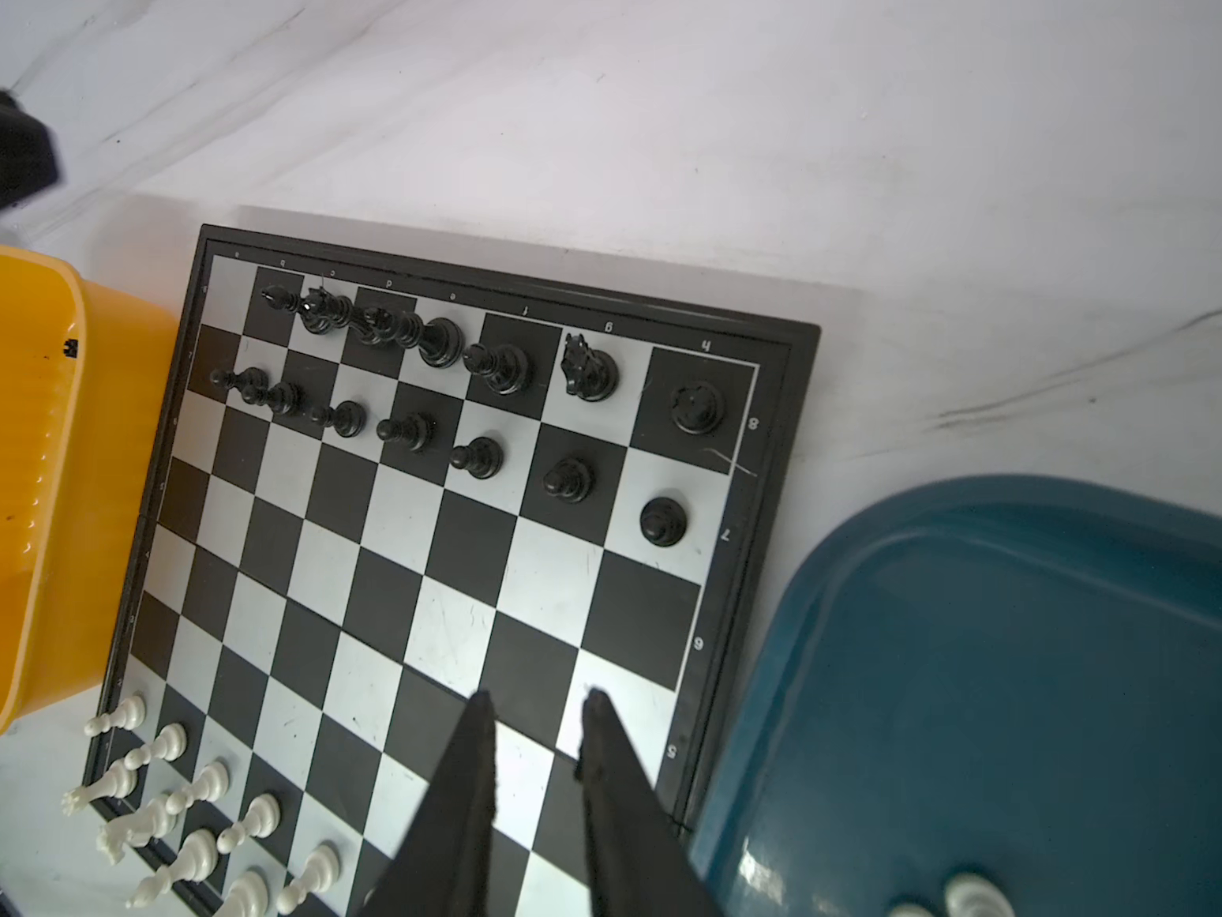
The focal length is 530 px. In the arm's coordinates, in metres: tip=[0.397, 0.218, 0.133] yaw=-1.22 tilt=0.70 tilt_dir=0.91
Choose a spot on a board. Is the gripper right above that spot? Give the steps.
Board: pixel (350, 583)
Where the gripper would land: (643, 604)
Gap right in the picture ~ -0.132 m
Gap up in the picture ~ -0.003 m
Picture right, in the arm's axes = (cos(yaw), sin(yaw)) = (cos(-1.22), sin(-1.22)) = (0.344, -0.939)
Picture up, in the arm's axes = (-sin(yaw), cos(yaw)) = (0.939, 0.344)
Move = gap right * picture right + gap up * picture up = -0.132 * (0.344, -0.939) + (-0.003) * (0.939, 0.344) = (-0.048, 0.123) m
Goal = tip + move = (0.397, 0.218) + (-0.048, 0.123) = (0.349, 0.341) m
Distance to move = sqrt((-0.048)**2 + 0.123**2) = 0.132 m
Lined up (within 0.02 m)? 0.132 >= 0.02, so no
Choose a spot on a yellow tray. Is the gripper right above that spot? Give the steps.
Yellow tray: pixel (39, 425)
Where the gripper would land: (643, 604)
Gap right in the picture ~ -0.425 m
Gap up in the picture ~ 0.078 m
Picture right, in the arm's axes = (cos(yaw), sin(yaw)) = (cos(-1.22), sin(-1.22)) = (0.344, -0.939)
Picture up, in the arm's axes = (-sin(yaw), cos(yaw)) = (0.939, 0.344)
Move = gap right * picture right + gap up * picture up = -0.425 * (0.344, -0.939) + 0.078 * (0.939, 0.344) = (-0.073, 0.426) m
Goal = tip + move = (0.397, 0.218) + (-0.073, 0.426) = (0.324, 0.644) m
Distance to move = sqrt((-0.073)**2 + 0.426**2) = 0.432 m
Lined up (within 0.02 m)? 0.432 >= 0.02, so no
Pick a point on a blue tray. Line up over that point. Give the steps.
Blue tray: pixel (1028, 701)
Where the gripper would land: (643, 604)
Gap right in the picture ~ 0.109 m
Gap up in the picture ~ -0.021 m
Picture right, in the arm's axes = (cos(yaw), sin(yaw)) = (cos(-1.22), sin(-1.22)) = (0.344, -0.939)
Picture up, in the arm's axes = (-sin(yaw), cos(yaw)) = (0.939, 0.344)
Move = gap right * picture right + gap up * picture up = 0.109 * (0.344, -0.939) + (-0.021) * (0.939, 0.344) = (0.018, -0.110) m
Goal = tip + move = (0.397, 0.218) + (0.018, -0.110) = (0.415, 0.108) m
Distance to move = sqrt(0.018**2 + (-0.110)**2) = 0.111 m
Lined up already (within 0.02 m)? 0.111 >= 0.02, so no
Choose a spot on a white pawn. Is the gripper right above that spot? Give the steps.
White pawn: pixel (260, 820)
Where the gripper would land: (643, 604)
Gap right in the picture ~ -0.176 m
Gap up in the picture ~ -0.103 m
Picture right, in the arm's axes = (cos(yaw), sin(yaw)) = (cos(-1.22), sin(-1.22)) = (0.344, -0.939)
Picture up, in the arm's axes = (-sin(yaw), cos(yaw)) = (0.939, 0.344)
Move = gap right * picture right + gap up * picture up = -0.176 * (0.344, -0.939) + (-0.103) * (0.939, 0.344) = (-0.157, 0.130) m
Goal = tip + move = (0.397, 0.218) + (-0.157, 0.130) = (0.240, 0.348) m
Distance to move = sqrt((-0.157)**2 + 0.130**2) = 0.204 m
Lined up (within 0.02 m)? 0.204 >= 0.02, so no
